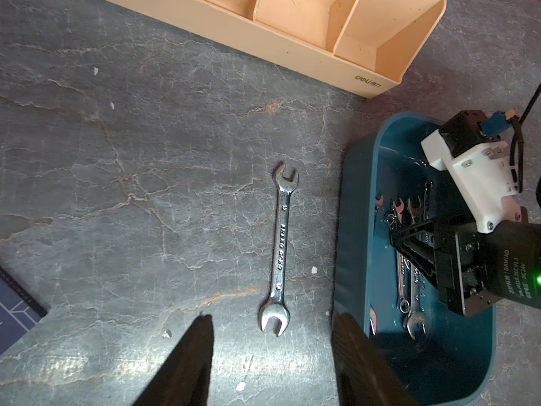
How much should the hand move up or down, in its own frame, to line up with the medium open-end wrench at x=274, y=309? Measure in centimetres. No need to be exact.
Move the gripper 13 cm down.

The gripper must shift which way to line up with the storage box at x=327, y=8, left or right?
Easy: right.

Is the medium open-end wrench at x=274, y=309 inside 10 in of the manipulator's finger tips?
yep

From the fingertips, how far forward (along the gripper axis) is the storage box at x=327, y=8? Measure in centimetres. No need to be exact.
25 cm or so.

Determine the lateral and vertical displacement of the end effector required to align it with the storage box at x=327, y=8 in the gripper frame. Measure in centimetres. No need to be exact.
The gripper should go 6 cm right and 11 cm up.

